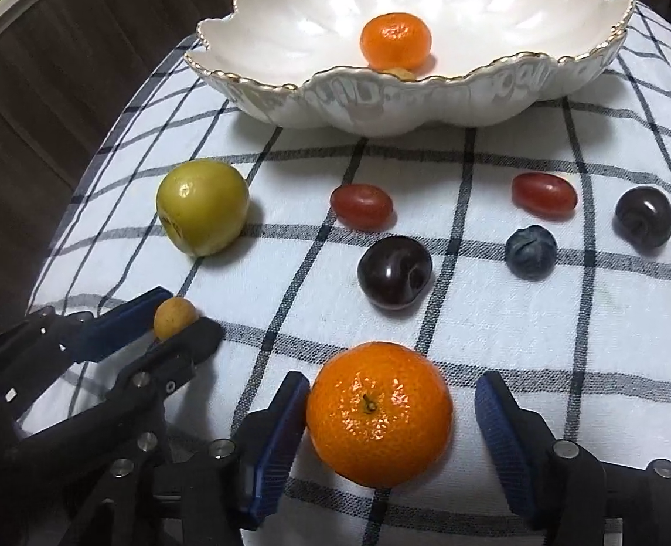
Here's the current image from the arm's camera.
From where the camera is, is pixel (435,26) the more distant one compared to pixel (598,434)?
yes
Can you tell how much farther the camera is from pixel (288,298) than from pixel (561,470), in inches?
3.9
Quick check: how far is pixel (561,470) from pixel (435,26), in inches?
11.5
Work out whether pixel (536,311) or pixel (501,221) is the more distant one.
pixel (501,221)
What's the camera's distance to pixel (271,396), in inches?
5.4
